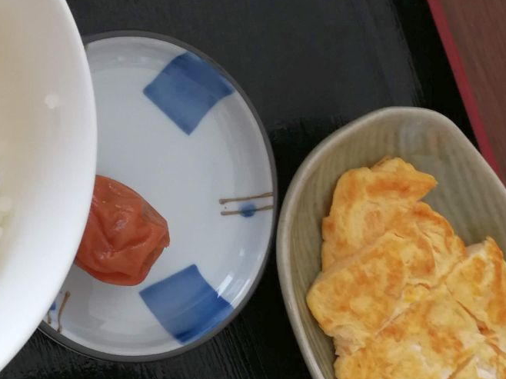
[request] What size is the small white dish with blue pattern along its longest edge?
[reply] 84 mm.
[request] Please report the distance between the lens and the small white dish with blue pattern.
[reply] 322 mm.
